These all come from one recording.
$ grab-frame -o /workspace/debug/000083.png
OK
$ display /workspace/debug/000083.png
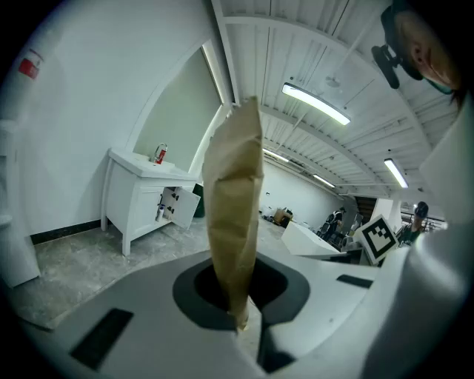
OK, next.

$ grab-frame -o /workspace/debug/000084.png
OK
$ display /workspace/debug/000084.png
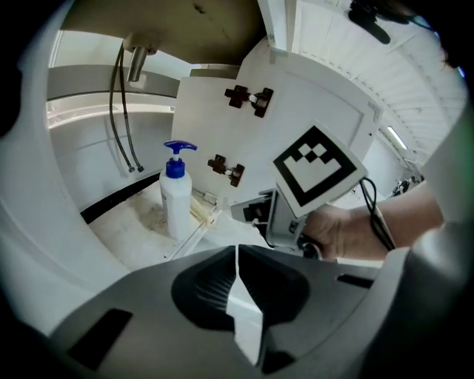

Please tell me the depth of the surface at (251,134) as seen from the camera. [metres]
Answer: 0.2 meters
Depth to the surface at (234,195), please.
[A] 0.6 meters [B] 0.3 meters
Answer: B
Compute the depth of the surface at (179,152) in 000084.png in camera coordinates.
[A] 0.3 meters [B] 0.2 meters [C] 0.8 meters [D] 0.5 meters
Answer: A
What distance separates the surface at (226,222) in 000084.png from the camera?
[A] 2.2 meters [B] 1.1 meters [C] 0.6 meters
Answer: C
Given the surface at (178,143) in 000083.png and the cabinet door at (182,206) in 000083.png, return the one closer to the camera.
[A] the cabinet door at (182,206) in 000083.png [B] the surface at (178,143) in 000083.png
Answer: A
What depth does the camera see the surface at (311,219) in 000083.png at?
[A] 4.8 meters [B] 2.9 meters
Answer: A
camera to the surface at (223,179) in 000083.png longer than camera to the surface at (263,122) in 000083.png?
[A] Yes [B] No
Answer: B
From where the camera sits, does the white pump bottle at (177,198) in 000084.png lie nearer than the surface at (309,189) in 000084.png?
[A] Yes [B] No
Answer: B
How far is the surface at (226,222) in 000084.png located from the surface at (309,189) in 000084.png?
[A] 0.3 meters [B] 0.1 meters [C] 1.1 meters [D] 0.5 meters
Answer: D
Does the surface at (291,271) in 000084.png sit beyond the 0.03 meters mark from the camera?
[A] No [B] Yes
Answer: B
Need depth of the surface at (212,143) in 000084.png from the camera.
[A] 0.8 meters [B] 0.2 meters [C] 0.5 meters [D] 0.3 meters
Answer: D
